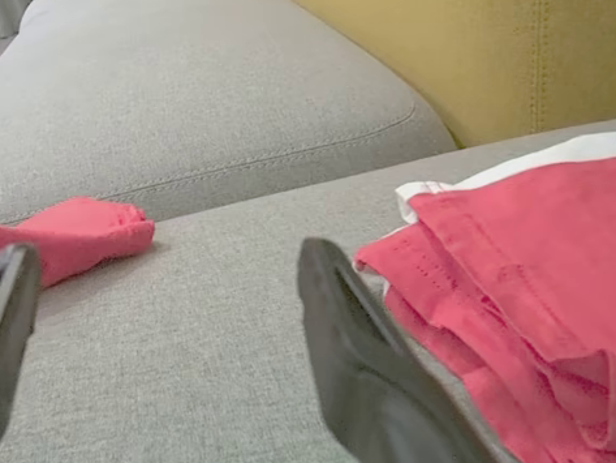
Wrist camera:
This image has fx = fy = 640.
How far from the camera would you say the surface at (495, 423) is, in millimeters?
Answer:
approximately 211 millimeters
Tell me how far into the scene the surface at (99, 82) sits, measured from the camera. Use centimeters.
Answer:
approximately 68.8 centimeters
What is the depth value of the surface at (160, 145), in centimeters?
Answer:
approximately 55.2 centimeters
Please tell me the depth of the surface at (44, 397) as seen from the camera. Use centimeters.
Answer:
approximately 24.2 centimeters
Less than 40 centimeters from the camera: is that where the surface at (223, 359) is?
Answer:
yes
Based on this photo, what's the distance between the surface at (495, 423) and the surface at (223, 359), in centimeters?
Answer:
approximately 9.8 centimeters
